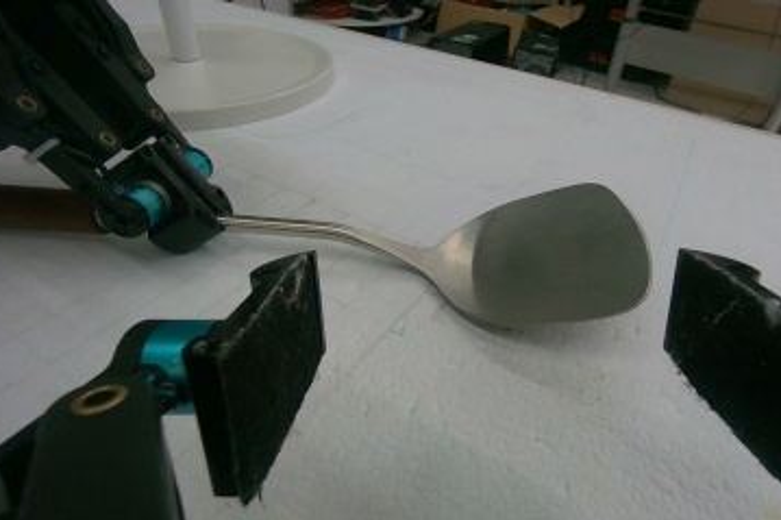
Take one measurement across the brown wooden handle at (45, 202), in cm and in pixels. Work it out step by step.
Real span ≈ 1.5 cm
Endpoints: (44, 228), (46, 189)
Apparent span = sqrt((46 - 44)^2 + (228 - 189)^2) = 39 px
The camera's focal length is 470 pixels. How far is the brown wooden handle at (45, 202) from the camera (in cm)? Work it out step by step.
Distance from the camera = focal length * real span / apparent span = 470 * 1.5 / 39 = 18.1 cm
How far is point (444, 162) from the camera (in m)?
0.268
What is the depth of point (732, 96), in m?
2.029
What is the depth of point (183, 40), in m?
0.329
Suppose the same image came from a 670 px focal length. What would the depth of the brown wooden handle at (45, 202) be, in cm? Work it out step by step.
Distance from the camera = focal length * real span / apparent span = 670 * 1.5 / 39 = 25.8 cm
